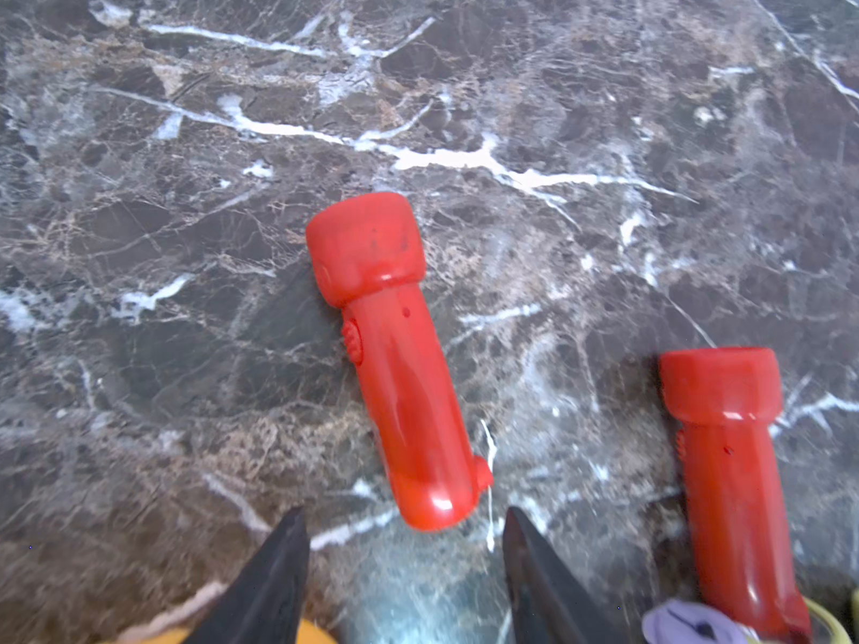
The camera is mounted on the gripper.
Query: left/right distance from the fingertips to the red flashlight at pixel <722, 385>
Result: right by 14.9 cm
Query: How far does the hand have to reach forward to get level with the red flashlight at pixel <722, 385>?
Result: 7.5 cm
